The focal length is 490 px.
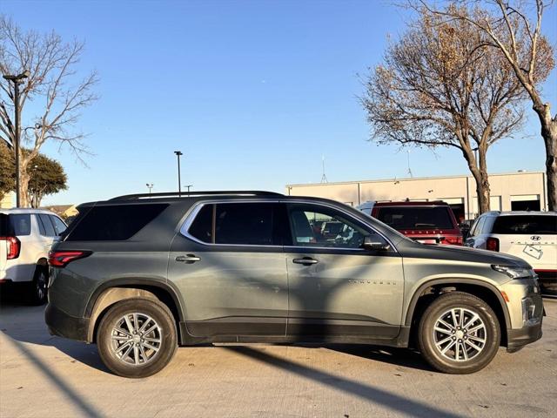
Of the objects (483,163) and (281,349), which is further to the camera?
(483,163)

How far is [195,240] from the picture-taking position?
522 centimetres

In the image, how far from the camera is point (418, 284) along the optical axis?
16.3 ft

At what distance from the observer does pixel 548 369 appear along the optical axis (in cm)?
520

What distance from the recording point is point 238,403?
14.4 ft

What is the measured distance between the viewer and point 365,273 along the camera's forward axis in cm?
500

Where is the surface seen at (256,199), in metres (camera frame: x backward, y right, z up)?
(-5.41, -0.25, 0.10)

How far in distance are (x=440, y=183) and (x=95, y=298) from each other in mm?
49585

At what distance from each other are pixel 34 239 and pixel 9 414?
580cm

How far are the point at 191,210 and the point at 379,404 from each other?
2.73 m

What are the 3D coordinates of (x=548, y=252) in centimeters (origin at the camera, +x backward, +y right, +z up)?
(-873, 484, -77)

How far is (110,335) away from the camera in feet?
17.0

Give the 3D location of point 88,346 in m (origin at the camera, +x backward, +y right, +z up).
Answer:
(-6.50, -2.53, -1.82)

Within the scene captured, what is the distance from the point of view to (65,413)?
4.27 m

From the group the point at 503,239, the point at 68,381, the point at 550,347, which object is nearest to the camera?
the point at 68,381

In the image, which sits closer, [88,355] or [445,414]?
[445,414]

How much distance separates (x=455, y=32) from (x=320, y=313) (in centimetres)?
1706

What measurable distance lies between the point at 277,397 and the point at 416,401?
1.26 meters

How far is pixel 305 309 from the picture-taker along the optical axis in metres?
5.04

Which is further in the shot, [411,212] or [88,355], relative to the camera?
[411,212]

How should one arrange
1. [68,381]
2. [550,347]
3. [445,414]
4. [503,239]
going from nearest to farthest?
1. [445,414]
2. [68,381]
3. [550,347]
4. [503,239]

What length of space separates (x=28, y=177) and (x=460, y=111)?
21.6 m

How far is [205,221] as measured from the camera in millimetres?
5332
